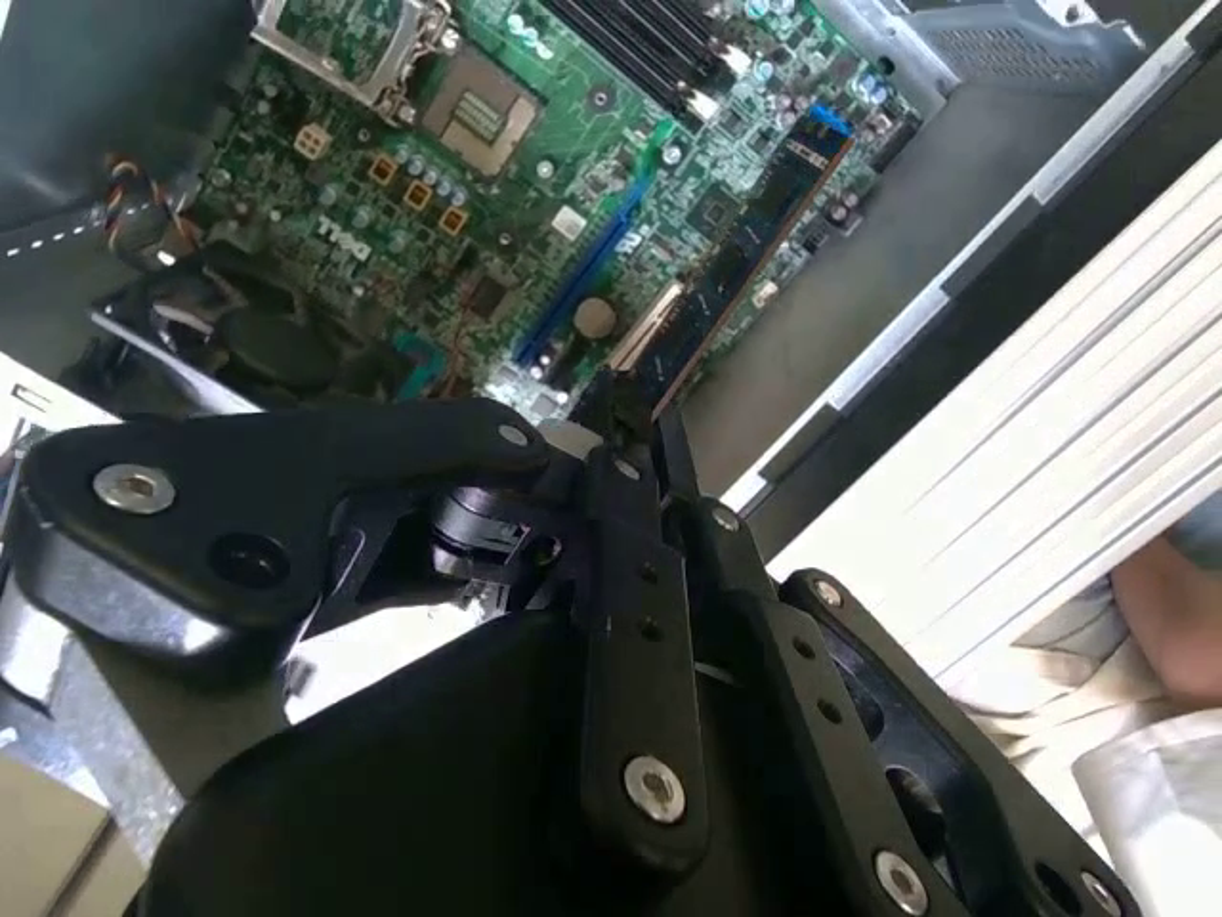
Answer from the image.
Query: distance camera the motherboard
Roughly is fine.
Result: 34 cm
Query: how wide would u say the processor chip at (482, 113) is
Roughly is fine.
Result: 4 cm
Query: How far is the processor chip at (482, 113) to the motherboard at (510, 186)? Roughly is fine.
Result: 3 cm
